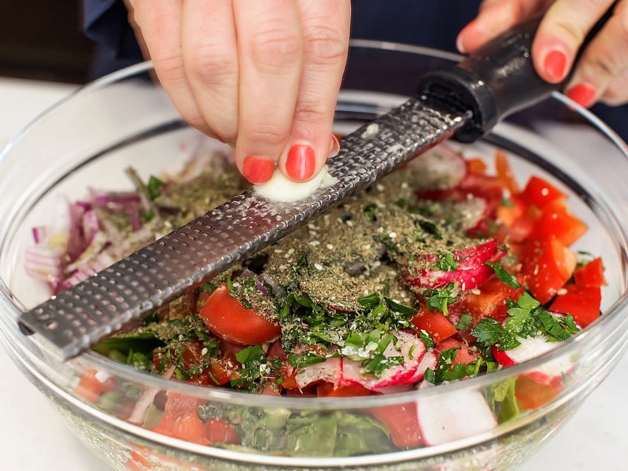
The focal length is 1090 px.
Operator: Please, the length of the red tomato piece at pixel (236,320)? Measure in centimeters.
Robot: 2.8
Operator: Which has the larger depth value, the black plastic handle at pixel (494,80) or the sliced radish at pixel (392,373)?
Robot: black plastic handle
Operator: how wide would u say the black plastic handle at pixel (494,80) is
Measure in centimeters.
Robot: 3.0
